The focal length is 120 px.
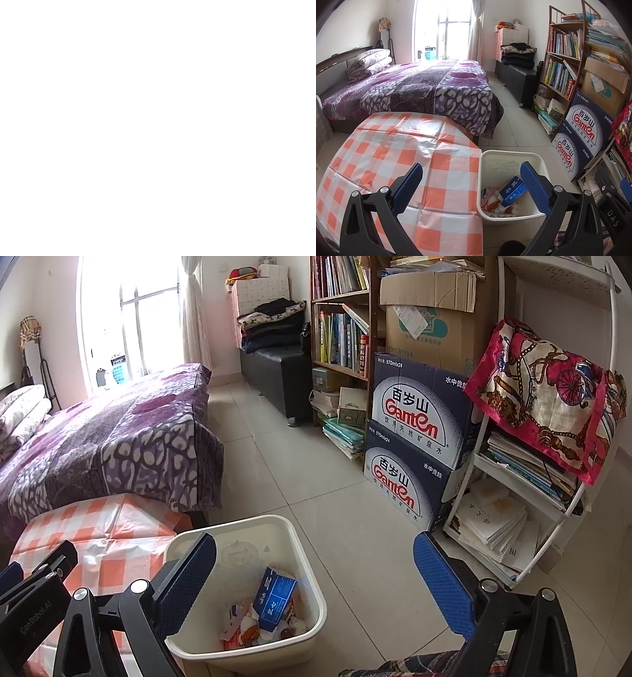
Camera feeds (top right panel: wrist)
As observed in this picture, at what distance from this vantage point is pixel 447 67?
3.463 ft

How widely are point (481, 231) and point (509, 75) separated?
162.3 centimetres

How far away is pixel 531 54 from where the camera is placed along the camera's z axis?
54.39 inches

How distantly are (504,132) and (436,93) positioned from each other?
0.573 m

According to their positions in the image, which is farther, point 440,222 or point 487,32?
point 487,32

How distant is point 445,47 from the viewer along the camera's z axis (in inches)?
80.68

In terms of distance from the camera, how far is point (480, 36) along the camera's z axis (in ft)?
5.854

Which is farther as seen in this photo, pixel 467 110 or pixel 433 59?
pixel 433 59

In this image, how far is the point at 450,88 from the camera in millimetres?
553

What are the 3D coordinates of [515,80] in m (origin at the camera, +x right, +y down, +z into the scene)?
(0.505, -0.583, 1.254)

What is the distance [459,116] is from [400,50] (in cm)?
259.4

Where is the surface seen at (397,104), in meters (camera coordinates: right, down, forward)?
(-0.387, -0.134, 0.540)

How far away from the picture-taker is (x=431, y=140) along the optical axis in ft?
1.292

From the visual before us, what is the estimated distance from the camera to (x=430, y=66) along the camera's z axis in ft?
3.605

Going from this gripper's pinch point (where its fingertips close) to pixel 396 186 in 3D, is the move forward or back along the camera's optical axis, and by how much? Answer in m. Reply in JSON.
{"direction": "back", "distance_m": 0.061}

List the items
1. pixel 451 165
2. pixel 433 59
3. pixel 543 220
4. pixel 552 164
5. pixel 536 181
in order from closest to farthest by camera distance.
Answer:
pixel 536 181
pixel 451 165
pixel 543 220
pixel 552 164
pixel 433 59

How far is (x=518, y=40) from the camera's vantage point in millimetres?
1461

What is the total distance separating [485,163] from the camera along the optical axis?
398mm

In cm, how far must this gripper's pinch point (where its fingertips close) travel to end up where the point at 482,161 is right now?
24.4

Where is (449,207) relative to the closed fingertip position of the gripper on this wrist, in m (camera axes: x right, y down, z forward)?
(-0.050, 0.141, 0.105)

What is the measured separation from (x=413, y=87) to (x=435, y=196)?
549 millimetres

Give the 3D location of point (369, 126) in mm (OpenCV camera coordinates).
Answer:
(-469, -20, 414)

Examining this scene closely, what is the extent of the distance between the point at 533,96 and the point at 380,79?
1.542 metres

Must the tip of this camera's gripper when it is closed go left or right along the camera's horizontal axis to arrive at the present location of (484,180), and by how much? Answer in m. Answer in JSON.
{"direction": "right", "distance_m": 0.054}

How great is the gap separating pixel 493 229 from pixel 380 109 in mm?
830

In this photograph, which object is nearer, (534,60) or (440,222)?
(440,222)

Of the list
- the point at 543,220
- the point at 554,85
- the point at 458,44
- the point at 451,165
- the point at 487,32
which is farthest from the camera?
the point at 458,44
